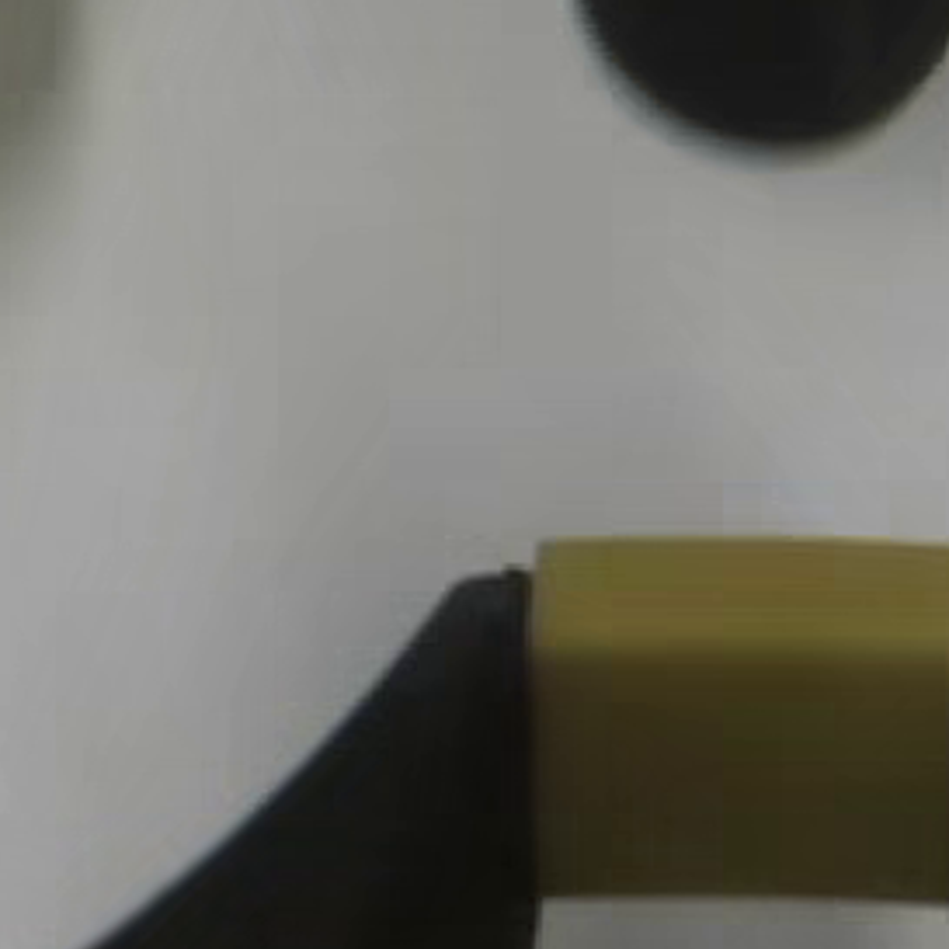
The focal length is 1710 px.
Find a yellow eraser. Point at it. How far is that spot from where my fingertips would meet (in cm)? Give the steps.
Where the fingertips would meet: pixel (761, 759), depth ≈ 12.0 cm
Yellow eraser: pixel (766, 769), depth ≈ 10.7 cm
Forward = object depth - fingertip depth = 10.7 - 12.0 = -1.3 cm
Right of the fingertips ≈ 0.0 cm
Down from the fingertips ≈ -0.3 cm
Distance = √(forward² + right² + down²) = √((-1.3)² + 0.0² + (-0.3)²) = 1.3 cm
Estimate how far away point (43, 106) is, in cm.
29.3
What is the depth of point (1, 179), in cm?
28.8
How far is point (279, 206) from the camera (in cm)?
29.7
